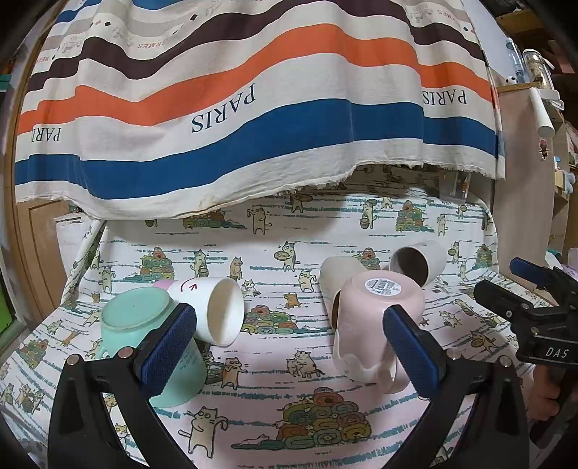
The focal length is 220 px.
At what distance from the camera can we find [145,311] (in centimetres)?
14.2

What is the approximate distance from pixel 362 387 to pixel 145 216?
0.348 meters

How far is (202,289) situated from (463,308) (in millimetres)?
377

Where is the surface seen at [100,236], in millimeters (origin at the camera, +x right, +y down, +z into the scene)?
(-348, -8, 303)

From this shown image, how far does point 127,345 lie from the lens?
4.62 inches

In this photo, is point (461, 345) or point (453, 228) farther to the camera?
point (453, 228)

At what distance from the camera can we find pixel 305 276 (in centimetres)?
38.8

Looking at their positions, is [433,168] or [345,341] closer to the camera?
[345,341]

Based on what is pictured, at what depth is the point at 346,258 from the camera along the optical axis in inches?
12.64

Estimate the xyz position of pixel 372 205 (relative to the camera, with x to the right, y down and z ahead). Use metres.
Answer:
(0.155, -0.065, 0.381)

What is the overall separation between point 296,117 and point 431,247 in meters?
0.312

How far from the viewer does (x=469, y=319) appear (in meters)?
0.235

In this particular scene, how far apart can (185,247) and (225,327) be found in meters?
0.180

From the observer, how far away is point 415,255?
1.249 feet

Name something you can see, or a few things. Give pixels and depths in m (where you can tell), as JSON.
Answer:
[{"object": "beige cup", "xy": [340, 278]}, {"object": "white paper cup", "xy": [213, 310]}, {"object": "mint mug", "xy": [145, 325], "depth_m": 0.128}, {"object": "cat-print cloth", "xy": [275, 364], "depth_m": 0.205}, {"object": "pink mug", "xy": [376, 321], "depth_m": 0.157}, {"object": "white-grey cup", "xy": [419, 262], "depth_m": 0.381}]

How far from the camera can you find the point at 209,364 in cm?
19.7

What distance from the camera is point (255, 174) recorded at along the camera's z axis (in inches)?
10.31

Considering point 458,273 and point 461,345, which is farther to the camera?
point 458,273
